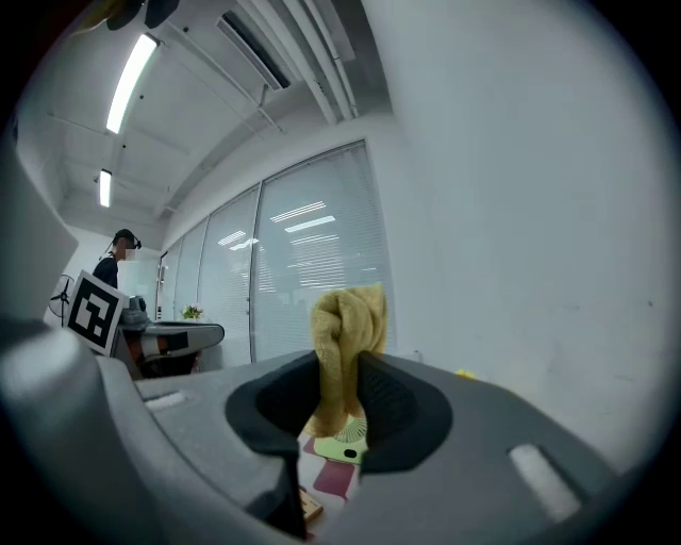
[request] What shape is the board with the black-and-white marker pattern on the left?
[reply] Square
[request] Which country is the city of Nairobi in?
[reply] Nairobi is in Kenya.
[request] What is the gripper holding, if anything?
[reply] A yellow cloth
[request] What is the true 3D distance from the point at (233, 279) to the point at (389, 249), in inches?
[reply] 53.5 in
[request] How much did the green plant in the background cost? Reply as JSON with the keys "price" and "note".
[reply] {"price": null, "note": "The photo can't show what the plant cost."}
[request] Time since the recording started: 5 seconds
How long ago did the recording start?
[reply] The recording started 5 seconds ago.
